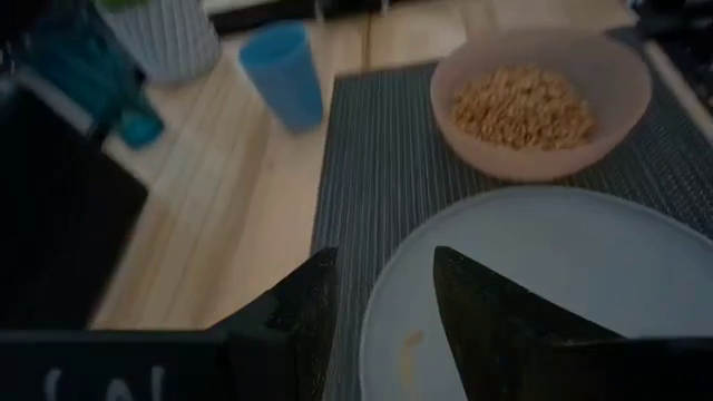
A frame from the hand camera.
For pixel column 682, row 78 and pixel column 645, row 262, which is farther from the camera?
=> Pixel column 682, row 78 is more distant.
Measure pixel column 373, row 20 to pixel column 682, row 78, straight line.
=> Best guess: 16.2 in.
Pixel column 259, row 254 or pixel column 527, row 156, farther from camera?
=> Looks like pixel column 259, row 254.
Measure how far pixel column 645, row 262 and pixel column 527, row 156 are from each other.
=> Roughly 4.5 in in a straight line.
